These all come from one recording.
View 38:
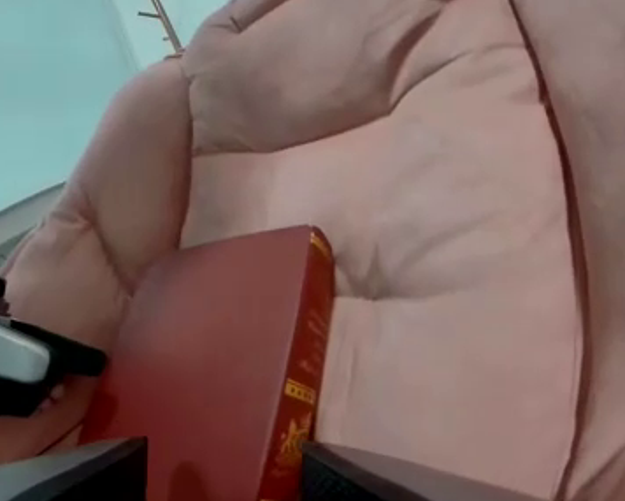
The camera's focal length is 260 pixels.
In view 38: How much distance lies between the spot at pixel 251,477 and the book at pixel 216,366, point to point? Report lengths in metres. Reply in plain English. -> 0.068m or so.
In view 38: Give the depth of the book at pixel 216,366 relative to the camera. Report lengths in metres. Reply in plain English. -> Looks like 0.140m.
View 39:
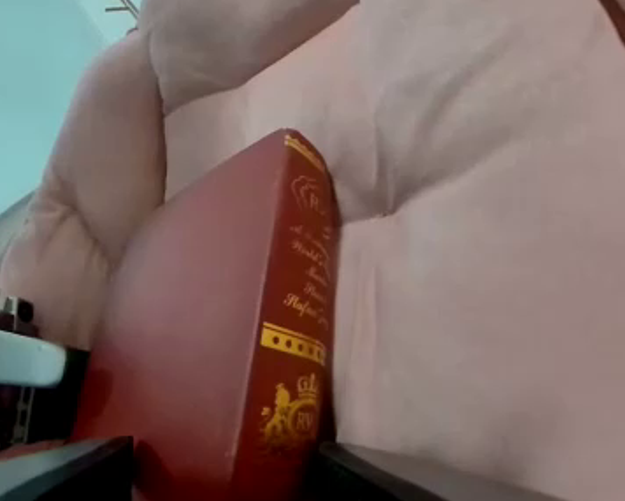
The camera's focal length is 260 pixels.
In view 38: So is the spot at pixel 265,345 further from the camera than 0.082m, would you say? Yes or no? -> yes
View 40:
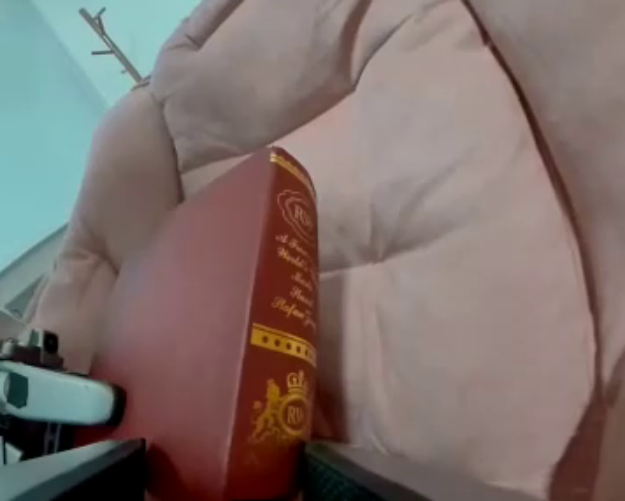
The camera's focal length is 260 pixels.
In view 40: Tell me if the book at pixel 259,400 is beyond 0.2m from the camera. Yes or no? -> no
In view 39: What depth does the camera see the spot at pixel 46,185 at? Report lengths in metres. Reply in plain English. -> Around 0.223m.
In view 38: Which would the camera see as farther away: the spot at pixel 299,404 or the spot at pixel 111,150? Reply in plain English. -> The spot at pixel 111,150 is the farther one.
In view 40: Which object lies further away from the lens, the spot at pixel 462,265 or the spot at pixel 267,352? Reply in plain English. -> That's the spot at pixel 462,265.
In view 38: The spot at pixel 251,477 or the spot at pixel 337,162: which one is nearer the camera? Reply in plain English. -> Pretty sure it's the spot at pixel 251,477.
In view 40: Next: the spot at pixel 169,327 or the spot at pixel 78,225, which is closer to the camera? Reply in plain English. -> The spot at pixel 169,327, it seems.
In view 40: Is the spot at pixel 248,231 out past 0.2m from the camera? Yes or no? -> no
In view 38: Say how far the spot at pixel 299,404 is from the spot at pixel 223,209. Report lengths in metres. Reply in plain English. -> Best guess: 0.207m.
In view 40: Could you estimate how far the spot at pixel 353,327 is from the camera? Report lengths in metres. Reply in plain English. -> About 0.191m.
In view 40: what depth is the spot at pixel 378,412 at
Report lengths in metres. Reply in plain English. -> The depth is 0.148m.
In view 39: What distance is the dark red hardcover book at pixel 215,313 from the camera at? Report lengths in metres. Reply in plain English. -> The camera is 0.085m from the dark red hardcover book at pixel 215,313.
